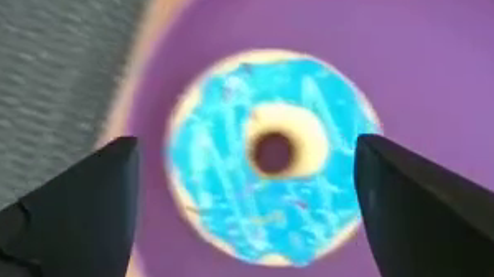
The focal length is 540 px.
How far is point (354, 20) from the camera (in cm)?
22.7
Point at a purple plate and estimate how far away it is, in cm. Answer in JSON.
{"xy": [475, 63], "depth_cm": 22.2}
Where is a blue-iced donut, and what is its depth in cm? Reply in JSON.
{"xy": [270, 119], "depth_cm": 19.9}
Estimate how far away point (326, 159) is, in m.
0.195
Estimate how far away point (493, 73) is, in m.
0.220
